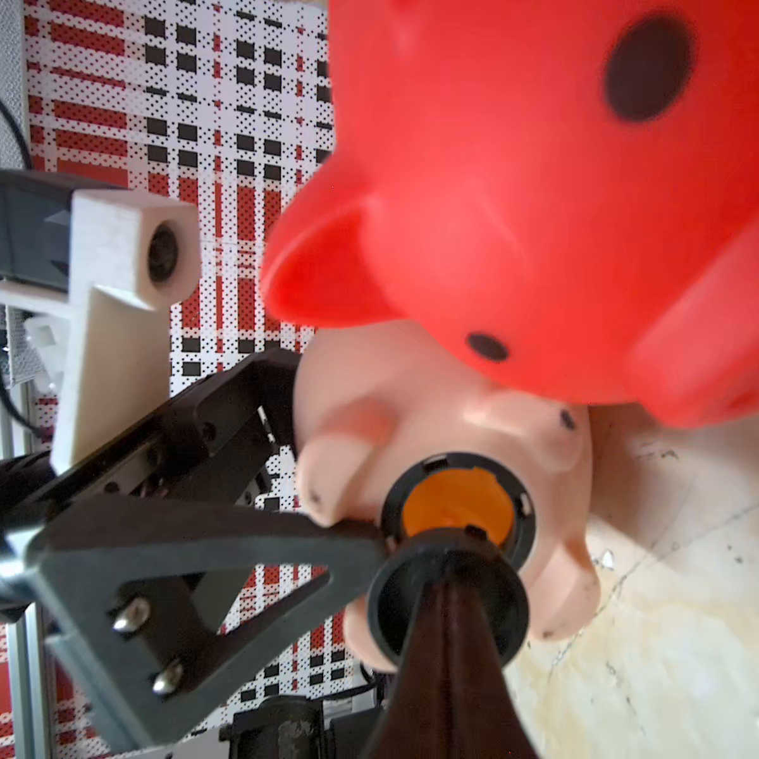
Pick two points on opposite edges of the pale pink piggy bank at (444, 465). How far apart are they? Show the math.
True size ≈ 9.9 cm
Edge pixels: (295, 392), (584, 534)
Size in the image = √((584 − 295)² + (534 − 392)²) = 322 px
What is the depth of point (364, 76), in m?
0.060
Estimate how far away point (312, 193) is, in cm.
6.8
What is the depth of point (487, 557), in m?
0.090
